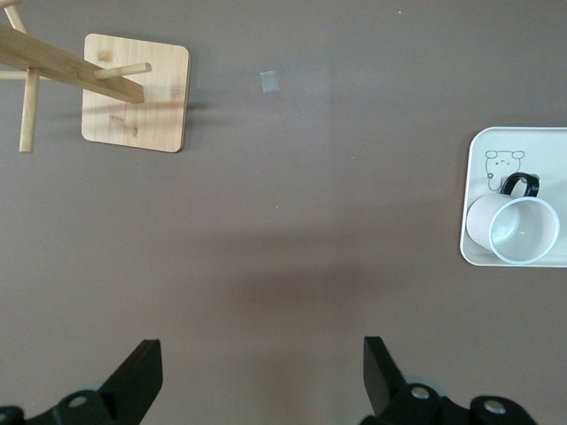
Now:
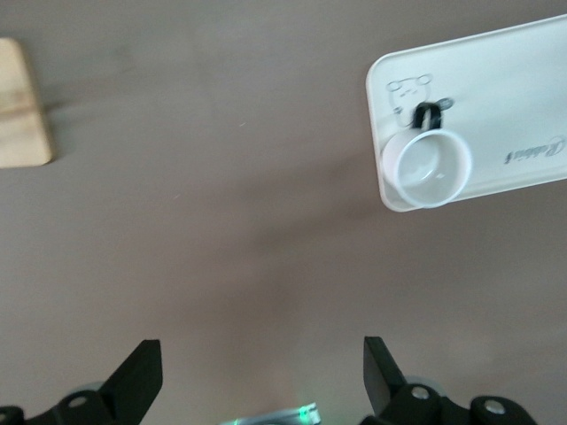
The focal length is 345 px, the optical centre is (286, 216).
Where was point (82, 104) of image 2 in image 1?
[222, 110]
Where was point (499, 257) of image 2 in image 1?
[556, 330]
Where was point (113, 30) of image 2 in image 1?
[269, 58]
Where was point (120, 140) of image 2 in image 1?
[245, 147]
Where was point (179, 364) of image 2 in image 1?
[228, 367]
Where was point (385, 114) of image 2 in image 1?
[479, 176]
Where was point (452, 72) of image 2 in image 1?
[543, 153]
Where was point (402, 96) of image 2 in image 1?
[497, 164]
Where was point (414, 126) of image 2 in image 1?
[502, 191]
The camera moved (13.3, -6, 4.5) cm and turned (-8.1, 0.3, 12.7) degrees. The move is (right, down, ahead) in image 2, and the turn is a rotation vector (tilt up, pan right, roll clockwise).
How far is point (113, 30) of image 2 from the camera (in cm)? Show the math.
In image 1: (269, 58)
Lens distortion: small
With the camera's turn undone = (269, 58) rotated by (8.1, -0.3, -12.7) degrees = (223, 3)
Disparity in x = 223 - 113 = 110 px
Pixels from centre = 223 - 286 = -63 px
Depth = (focal length * move right - pixels from centre * move ahead) / disparity = (345 * 13.3 - (-63) * 4.5) / 110 = (4588.5 - (-283.5)) / 110 = 4872 / 110 = 44.3 cm
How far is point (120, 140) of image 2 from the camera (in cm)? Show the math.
In image 1: (245, 147)
Lens distortion: small
With the camera's turn undone = (245, 147) rotated by (8.1, -0.3, -12.7) degrees = (221, 106)
Disparity in x = 221 - 120 = 101 px
Pixels from centre = 221 - 286 = -65 px
Depth = (focal length * move right - pixels from centre * move ahead) / disparity = (345 * 13.3 - (-65) * 4.5) / 101 = (4588.5 - (-292.5)) / 101 = 4881 / 101 = 48.3 cm
